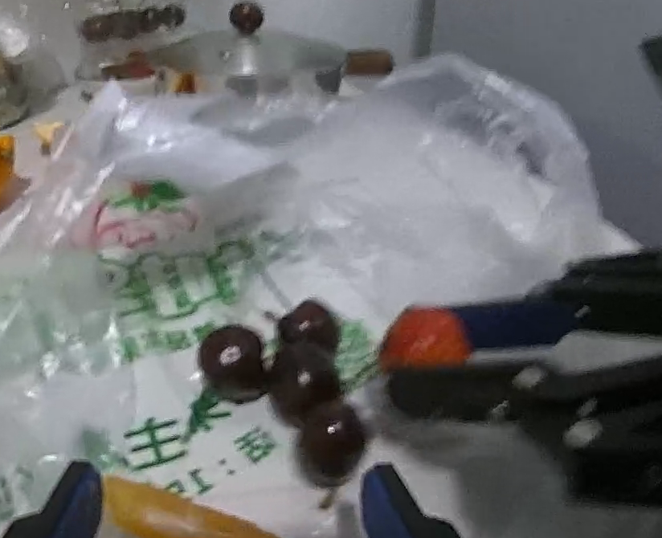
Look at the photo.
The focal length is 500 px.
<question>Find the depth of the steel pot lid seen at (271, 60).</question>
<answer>0.368m</answer>
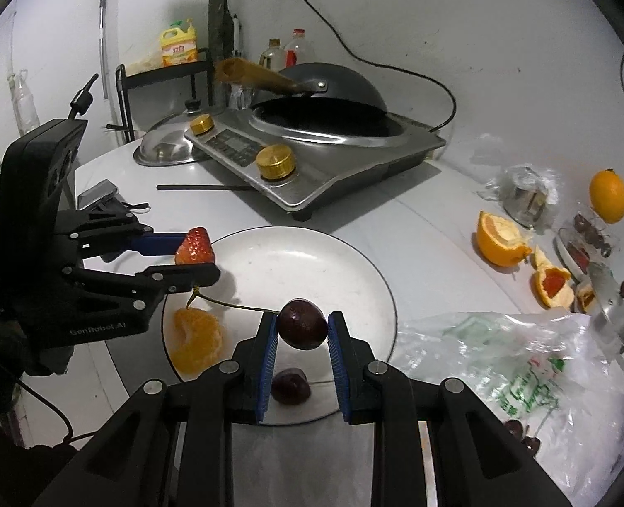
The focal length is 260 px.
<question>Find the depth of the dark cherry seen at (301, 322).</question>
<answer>0.114m</answer>
